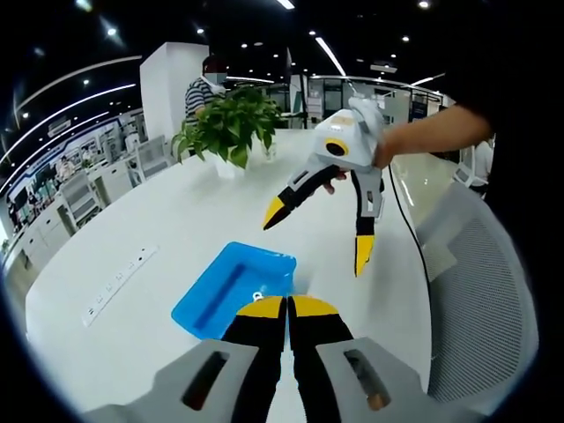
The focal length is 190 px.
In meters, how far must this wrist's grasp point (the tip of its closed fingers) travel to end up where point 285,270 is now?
0.176

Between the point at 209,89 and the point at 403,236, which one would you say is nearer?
the point at 403,236

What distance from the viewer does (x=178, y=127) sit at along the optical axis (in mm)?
2414

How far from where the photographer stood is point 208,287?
255 mm

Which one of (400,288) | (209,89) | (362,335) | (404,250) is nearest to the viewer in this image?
(362,335)

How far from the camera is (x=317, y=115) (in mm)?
5800

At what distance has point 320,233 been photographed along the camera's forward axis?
0.396 meters

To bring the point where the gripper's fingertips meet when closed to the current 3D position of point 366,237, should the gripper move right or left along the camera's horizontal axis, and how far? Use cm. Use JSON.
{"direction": "right", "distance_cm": 9.6}

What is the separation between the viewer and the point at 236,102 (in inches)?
21.76

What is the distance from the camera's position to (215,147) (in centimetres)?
52.1

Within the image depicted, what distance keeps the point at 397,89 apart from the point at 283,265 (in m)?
6.615

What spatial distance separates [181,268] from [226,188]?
360 millimetres

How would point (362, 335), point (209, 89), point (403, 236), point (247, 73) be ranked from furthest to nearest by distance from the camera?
point (247, 73)
point (209, 89)
point (403, 236)
point (362, 335)

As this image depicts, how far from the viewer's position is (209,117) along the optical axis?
52.6 cm

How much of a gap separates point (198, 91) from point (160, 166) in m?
1.359

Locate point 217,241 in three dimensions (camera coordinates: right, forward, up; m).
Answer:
(-0.152, 0.388, -0.065)

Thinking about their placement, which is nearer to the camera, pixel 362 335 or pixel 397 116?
pixel 362 335

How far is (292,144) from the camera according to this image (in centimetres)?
111.3

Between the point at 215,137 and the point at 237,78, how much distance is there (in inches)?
201.48

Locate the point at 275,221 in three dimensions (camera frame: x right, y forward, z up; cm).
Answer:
(-1.5, 26.4, -1.3)

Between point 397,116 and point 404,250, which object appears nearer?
point 404,250

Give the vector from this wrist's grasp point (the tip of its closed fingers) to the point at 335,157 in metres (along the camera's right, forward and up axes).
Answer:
(0.055, 0.096, 0.125)

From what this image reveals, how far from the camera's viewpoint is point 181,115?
2.393m

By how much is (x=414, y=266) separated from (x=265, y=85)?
6344mm

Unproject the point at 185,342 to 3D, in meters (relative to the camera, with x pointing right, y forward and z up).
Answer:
(-0.149, 0.195, -0.192)

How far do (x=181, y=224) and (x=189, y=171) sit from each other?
19.27 inches

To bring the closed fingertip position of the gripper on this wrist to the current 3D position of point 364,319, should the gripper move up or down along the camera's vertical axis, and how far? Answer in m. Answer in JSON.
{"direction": "down", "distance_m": 0.098}
